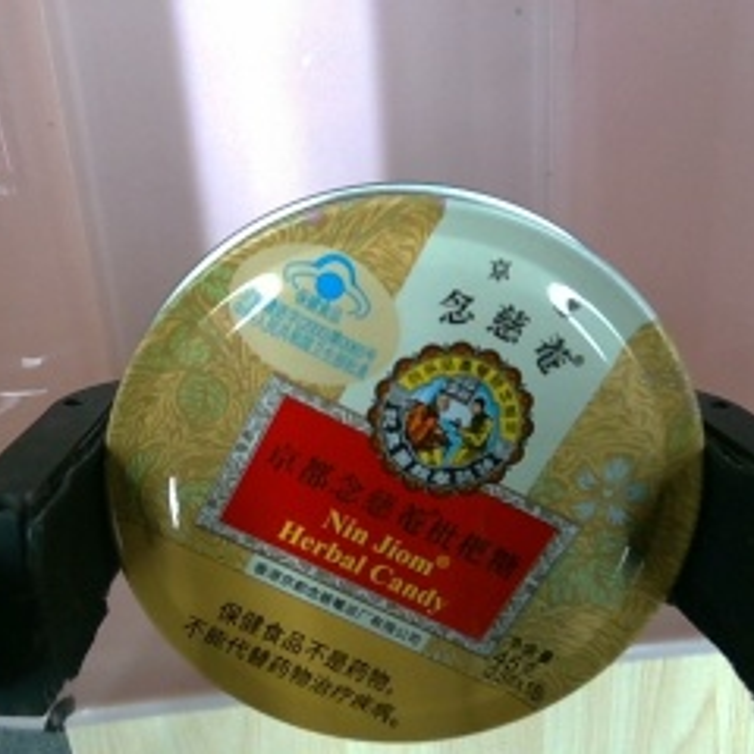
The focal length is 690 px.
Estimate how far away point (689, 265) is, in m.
0.221
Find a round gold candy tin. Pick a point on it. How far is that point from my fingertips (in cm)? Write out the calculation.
Where the fingertips would meet: pixel (376, 416), depth ~ 11.2 cm
Round gold candy tin: pixel (403, 463), depth ~ 7.2 cm
Forward = object depth - fingertip depth = 7.2 - 11.2 = -4.0 cm
Right of the fingertips ~ 0.0 cm
Down from the fingertips ~ 0.3 cm
Straight-line distance = sqrt(forward**2 + right**2 + down**2) = sqrt((-4.0)**2 + 0.0**2 + 0.3**2) = 4.0 cm
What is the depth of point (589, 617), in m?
0.077
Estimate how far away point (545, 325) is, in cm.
6.8
